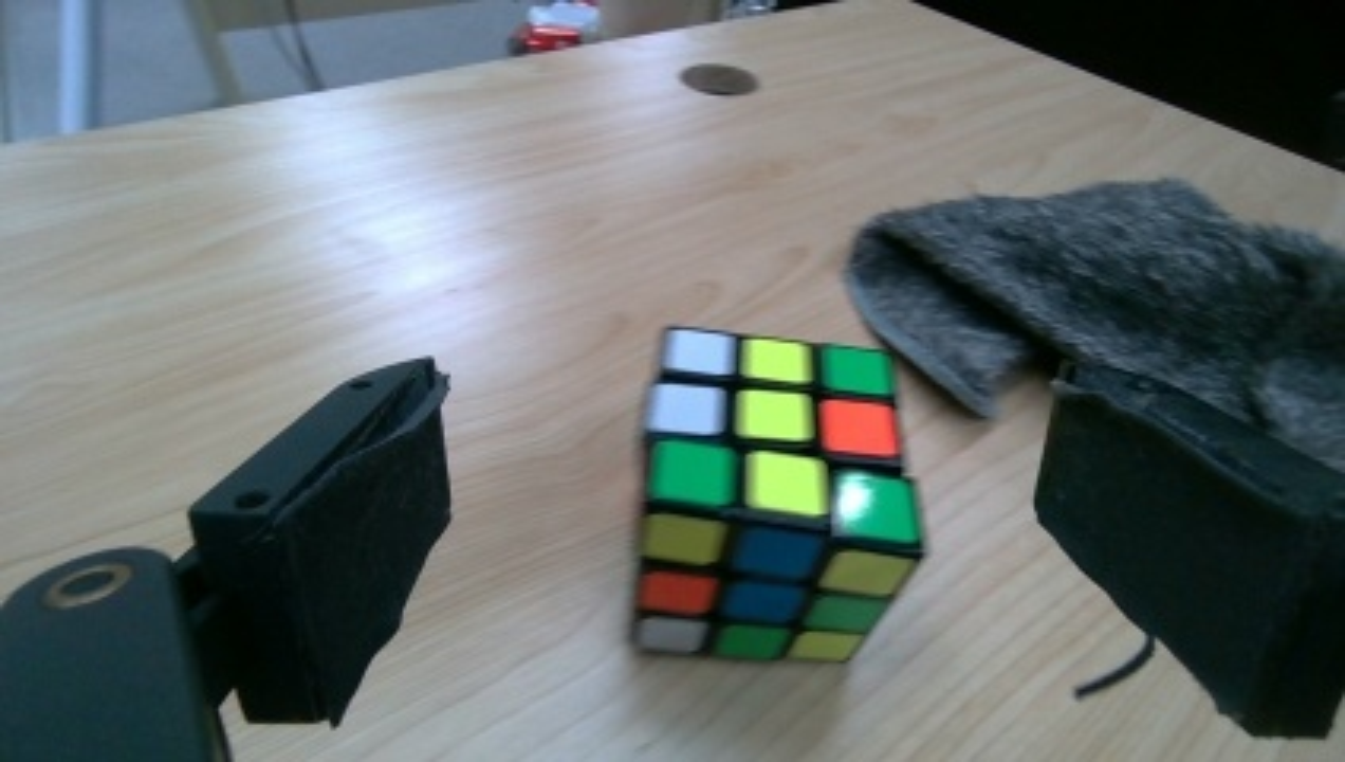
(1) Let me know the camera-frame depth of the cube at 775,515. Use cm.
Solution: 12.9 centimetres
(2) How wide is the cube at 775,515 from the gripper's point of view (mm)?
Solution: 53 millimetres
